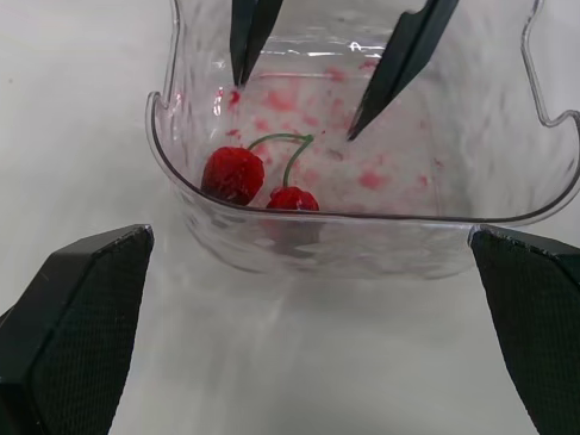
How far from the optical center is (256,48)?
0.20 meters

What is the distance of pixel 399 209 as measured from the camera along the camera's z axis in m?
0.23

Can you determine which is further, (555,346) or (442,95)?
(442,95)

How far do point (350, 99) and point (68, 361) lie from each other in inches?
8.57

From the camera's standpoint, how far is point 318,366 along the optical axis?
190mm

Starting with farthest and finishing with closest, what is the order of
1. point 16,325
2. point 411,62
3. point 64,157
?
point 64,157 > point 411,62 > point 16,325

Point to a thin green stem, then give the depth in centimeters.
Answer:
[288,136], 23.9 centimeters

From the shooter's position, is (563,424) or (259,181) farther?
(259,181)

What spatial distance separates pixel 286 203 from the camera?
0.22 meters

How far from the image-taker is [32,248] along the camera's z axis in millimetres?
201

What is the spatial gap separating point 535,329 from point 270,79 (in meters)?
0.20

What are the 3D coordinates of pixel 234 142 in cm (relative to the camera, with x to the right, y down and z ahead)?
(-2.8, -3.8, 23.5)

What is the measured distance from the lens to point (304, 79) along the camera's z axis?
25.7 cm

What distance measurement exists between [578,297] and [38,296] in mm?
77

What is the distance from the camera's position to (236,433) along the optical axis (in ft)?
0.58

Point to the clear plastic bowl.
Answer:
(363,244)

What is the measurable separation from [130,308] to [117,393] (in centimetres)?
1.5

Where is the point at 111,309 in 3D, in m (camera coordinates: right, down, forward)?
(-0.029, 0.015, 0.076)

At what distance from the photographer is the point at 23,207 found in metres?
0.21
